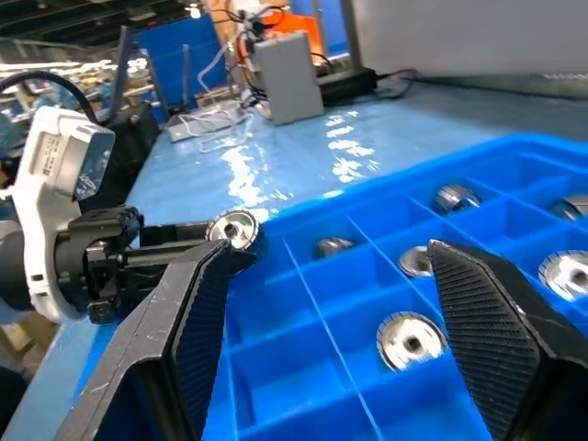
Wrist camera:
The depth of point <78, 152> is 0.184 m.
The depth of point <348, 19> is 1.086 m.
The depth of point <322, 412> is 0.154 m.
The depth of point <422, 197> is 0.301 m.
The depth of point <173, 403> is 0.064 m.
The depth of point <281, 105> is 0.808 m.
